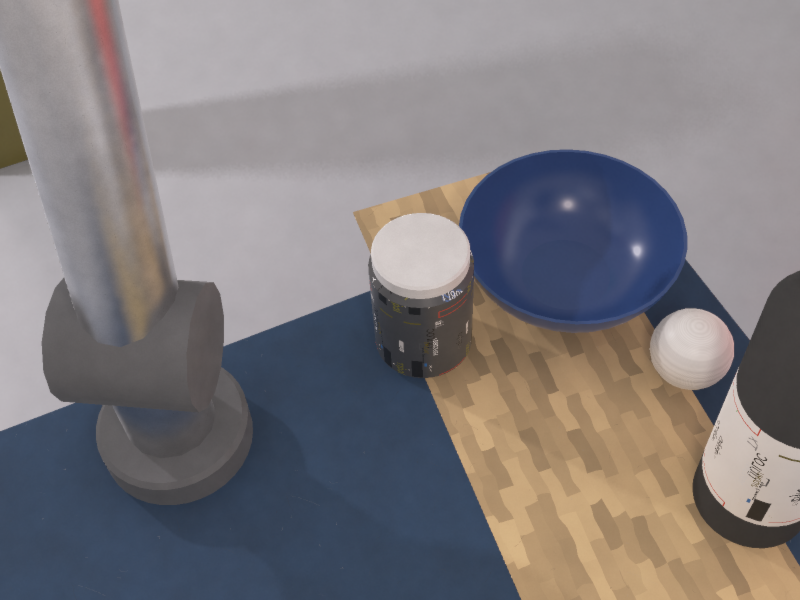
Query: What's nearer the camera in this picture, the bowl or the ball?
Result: ball
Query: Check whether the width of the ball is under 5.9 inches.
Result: yes
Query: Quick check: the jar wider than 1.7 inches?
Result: yes
